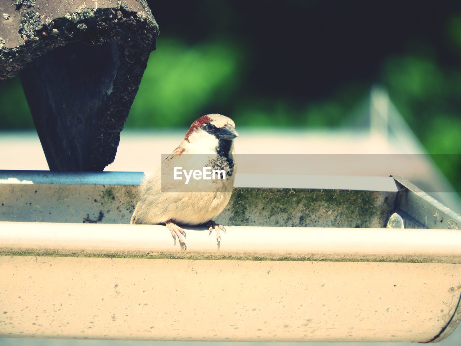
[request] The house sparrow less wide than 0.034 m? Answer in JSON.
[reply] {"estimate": false}
